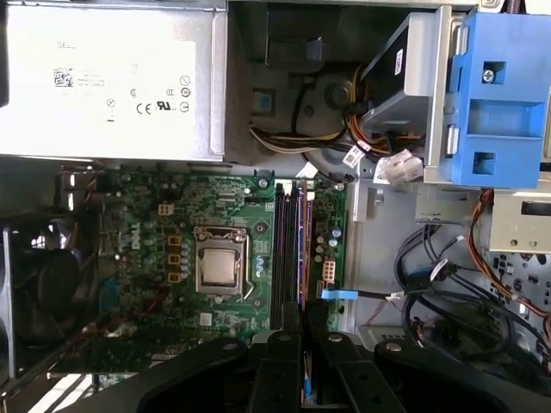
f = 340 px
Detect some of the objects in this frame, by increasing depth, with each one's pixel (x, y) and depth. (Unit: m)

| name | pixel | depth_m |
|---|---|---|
| metal optical drive | [128, 81] | 0.177 |
| metal optical drive | [399, 80] | 0.182 |
| white cable connector | [403, 167] | 0.205 |
| black cooling fan | [48, 292] | 0.227 |
| black cable bundle | [488, 304] | 0.300 |
| white cable connector | [398, 295] | 0.317 |
| green motherboard | [193, 256] | 0.332 |

